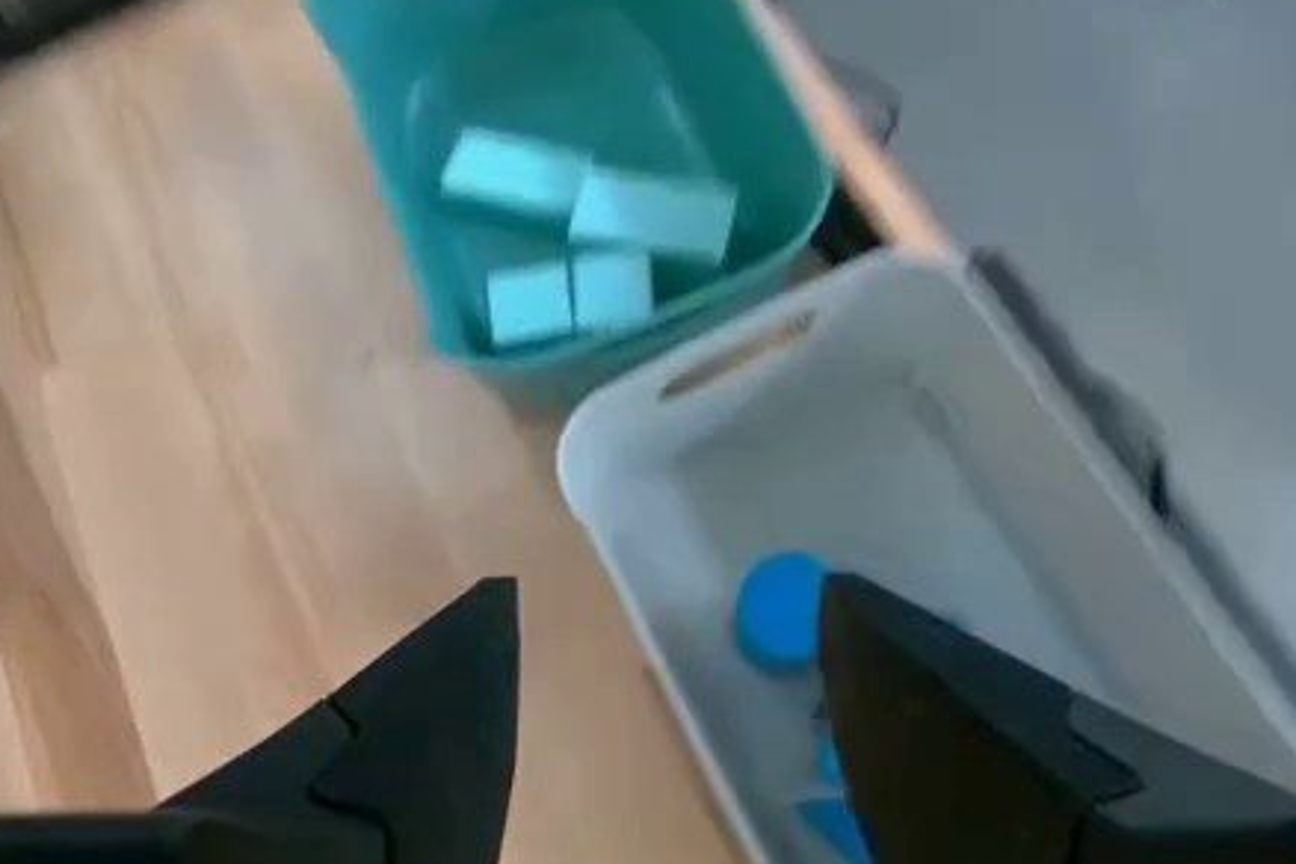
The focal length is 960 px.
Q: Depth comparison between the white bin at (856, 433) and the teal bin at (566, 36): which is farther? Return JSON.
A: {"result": "teal bin"}
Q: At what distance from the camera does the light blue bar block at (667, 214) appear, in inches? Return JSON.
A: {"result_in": 14.8}
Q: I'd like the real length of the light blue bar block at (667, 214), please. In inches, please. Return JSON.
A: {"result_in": 2.4}
